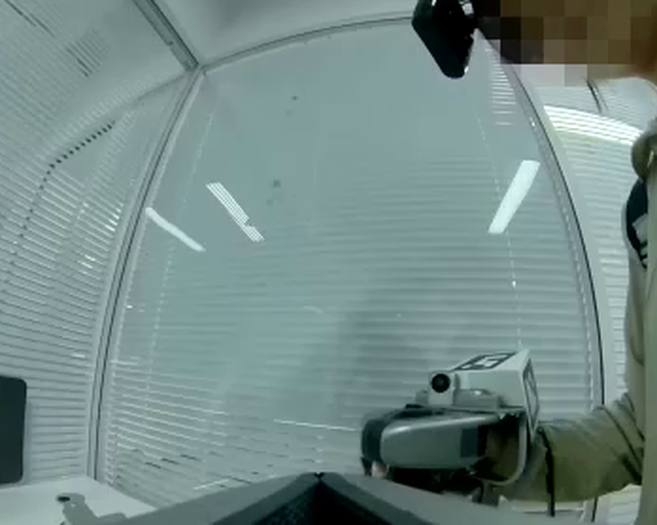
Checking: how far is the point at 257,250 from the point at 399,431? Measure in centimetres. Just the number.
60.5

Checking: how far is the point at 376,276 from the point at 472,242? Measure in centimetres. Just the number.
21.7

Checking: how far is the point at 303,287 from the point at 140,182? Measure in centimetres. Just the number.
73.8

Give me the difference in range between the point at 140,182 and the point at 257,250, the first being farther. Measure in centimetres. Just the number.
20.6

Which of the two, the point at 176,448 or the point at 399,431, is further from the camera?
point at 176,448

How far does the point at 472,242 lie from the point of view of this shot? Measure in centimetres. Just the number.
57.8

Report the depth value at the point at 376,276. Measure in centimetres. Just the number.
59.4

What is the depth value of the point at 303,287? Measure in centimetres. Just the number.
62.4

